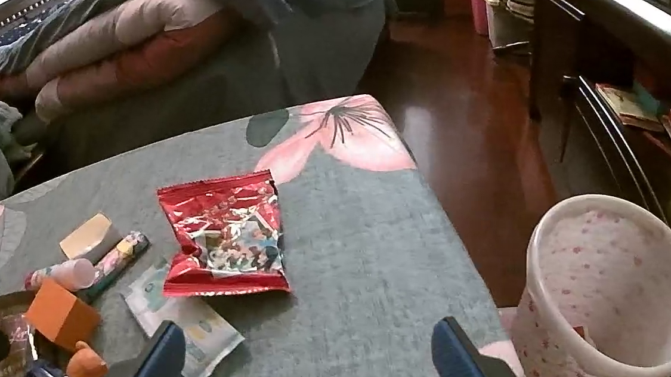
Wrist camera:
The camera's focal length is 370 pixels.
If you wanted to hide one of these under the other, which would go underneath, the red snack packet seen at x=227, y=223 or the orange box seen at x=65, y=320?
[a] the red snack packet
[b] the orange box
b
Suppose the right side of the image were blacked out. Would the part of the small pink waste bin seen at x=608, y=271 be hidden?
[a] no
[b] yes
b
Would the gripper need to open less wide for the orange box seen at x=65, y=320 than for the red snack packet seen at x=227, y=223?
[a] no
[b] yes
b
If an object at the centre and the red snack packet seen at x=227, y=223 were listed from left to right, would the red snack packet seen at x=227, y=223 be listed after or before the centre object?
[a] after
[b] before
b
